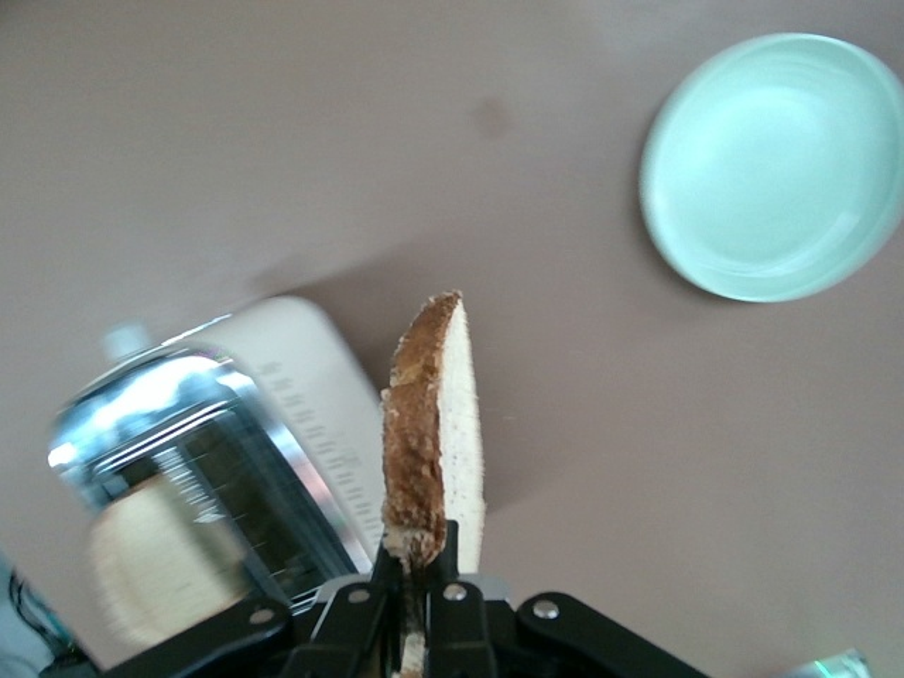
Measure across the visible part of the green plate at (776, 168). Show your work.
Real size ≈ 20.4 cm
Edge pixels: (771, 36), (771, 302)
Size in pixels = 302 − 36 = 266 px
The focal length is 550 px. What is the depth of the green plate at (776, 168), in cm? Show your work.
Distance from the camera = focal length × real size / size in pixels = 550 × 20.4 / 266 = 42.2 cm
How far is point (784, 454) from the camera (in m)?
0.512
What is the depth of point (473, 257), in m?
0.480
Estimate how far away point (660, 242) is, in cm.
44.9
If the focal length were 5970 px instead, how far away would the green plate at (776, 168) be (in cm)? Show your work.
Distance from the camera = focal length × real size / size in pixels = 5970 × 20.4 / 266 = 457.8 cm
